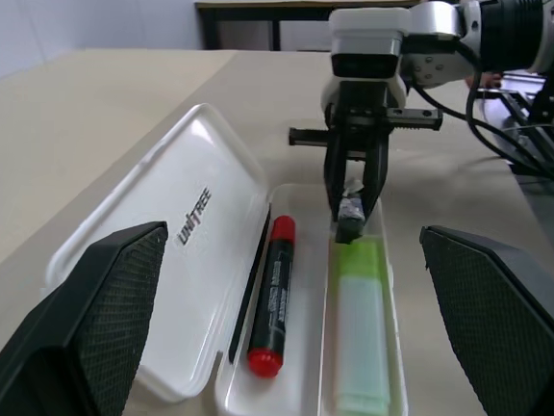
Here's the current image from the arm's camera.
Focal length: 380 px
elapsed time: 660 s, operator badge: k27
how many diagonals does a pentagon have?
a pentagon has five diagonals.
The spot at column 80, row 206 or the spot seen at column 361, row 325, which one's closer?
Should be the spot seen at column 361, row 325.
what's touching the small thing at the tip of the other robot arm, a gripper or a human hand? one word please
gripper
distance the spot at column 333, row 138 and the spot seen at column 361, row 325
A rough figure will do.
My estimate is 13 cm.
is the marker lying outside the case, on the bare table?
no, it's inside the case
what depth is the spot at column 541, row 235 at
A rough figure will do.
It's roughly 27 cm from the lens.
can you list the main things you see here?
an open white case, a black and red marker, a clear and green item, a robot gripper, a table
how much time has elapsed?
660 s
